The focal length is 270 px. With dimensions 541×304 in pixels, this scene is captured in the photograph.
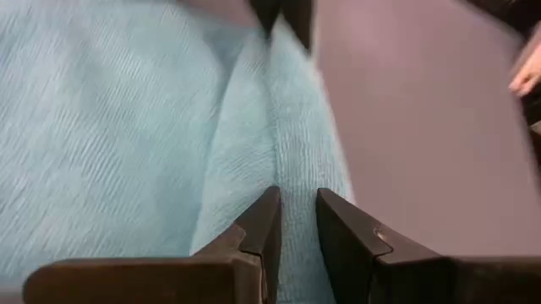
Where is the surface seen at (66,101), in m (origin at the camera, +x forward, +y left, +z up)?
(0.130, 0.099, 0.025)

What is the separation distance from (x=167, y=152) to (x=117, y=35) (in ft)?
0.252

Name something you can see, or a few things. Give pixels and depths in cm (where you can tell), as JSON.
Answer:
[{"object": "towel", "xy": [290, 165], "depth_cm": 13.1}, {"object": "cloth", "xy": [295, 198]}]

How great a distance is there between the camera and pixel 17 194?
0.109m

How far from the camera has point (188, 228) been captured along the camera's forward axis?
128 millimetres

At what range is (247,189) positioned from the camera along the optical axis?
131 millimetres

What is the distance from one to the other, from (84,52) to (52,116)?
0.133 feet

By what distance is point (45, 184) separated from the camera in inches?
4.50

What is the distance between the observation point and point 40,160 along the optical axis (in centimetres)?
11.7

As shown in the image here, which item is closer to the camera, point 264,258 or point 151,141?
point 264,258

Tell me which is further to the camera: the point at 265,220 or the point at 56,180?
the point at 56,180

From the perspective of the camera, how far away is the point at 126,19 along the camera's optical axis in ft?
0.522

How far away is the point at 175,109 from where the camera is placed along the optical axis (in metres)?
0.149

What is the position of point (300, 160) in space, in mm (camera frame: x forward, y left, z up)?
(130, -13, -3)

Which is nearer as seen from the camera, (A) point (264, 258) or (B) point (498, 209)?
(A) point (264, 258)

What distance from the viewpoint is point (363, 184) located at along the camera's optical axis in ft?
0.567

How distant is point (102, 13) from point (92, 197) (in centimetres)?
10.8
